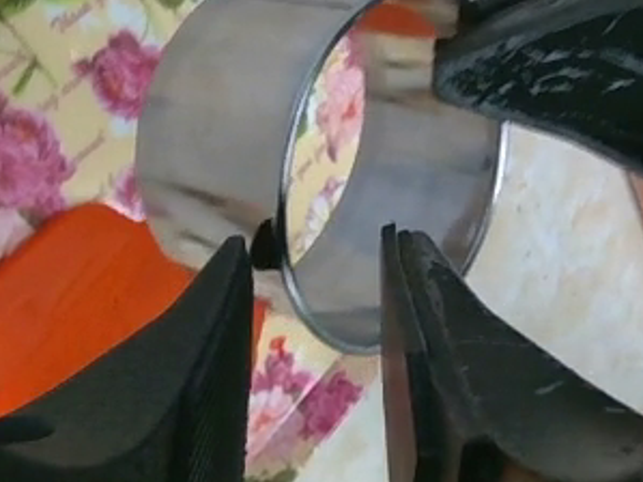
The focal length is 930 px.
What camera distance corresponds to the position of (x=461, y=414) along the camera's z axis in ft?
0.27

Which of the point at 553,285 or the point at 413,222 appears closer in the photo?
the point at 413,222

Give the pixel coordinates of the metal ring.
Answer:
(263, 123)

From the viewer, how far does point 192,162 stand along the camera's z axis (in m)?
0.16

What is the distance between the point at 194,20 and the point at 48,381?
0.18m

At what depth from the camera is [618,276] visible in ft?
1.66

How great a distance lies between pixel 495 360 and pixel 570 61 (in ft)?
0.26

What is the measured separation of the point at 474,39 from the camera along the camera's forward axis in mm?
166

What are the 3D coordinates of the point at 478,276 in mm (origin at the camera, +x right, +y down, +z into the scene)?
(74, 16, 440)

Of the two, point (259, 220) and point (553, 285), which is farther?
point (553, 285)

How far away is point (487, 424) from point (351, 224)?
0.12 meters

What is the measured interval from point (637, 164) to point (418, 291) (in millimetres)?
67

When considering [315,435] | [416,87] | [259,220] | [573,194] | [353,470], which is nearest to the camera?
[259,220]

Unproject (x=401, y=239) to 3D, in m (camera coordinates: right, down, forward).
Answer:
(0.012, 0.000, 0.142)

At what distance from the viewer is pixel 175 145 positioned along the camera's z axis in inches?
6.63

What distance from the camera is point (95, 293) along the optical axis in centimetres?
31.7

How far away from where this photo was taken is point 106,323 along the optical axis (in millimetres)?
322

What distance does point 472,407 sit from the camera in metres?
0.08
